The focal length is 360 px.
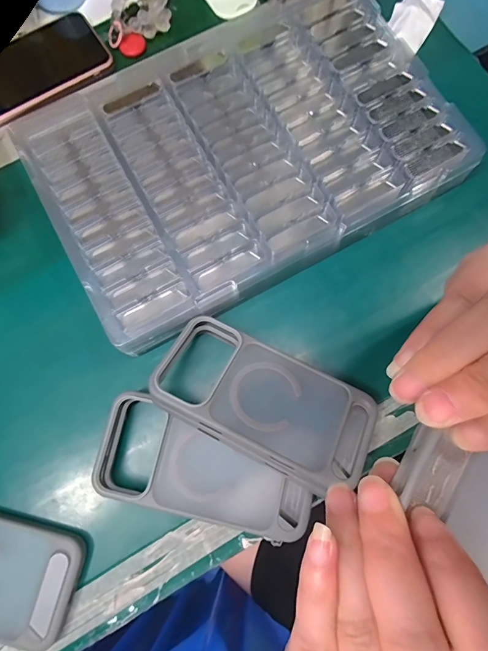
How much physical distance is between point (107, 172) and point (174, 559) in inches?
12.78

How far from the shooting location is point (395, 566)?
105mm

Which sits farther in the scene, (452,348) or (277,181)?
(277,181)

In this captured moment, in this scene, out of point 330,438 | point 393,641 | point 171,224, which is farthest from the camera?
point 171,224

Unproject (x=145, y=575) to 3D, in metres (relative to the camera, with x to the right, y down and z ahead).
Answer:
(-0.078, 0.198, 0.278)

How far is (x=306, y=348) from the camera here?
0.33 metres

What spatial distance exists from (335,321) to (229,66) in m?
0.25

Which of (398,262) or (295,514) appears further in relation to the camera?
(398,262)

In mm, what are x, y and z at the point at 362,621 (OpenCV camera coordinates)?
(36, 91, 105)

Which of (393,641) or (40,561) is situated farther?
(40,561)

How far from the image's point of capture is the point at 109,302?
295 mm

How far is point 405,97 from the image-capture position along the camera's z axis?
1.042 feet

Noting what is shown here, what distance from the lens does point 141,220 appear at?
0.31m

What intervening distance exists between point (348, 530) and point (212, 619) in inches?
13.91

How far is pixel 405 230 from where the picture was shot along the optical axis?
33.2cm

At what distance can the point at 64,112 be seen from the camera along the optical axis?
1.077 feet

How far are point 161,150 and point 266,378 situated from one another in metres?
0.22

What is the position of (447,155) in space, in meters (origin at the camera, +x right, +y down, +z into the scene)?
(0.172, -0.142, 0.307)

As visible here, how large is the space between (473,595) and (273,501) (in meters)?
0.18

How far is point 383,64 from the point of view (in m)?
0.33

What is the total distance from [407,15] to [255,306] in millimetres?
325

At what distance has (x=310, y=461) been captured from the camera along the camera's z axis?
0.811ft

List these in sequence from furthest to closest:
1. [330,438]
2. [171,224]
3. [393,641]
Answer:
[171,224]
[330,438]
[393,641]
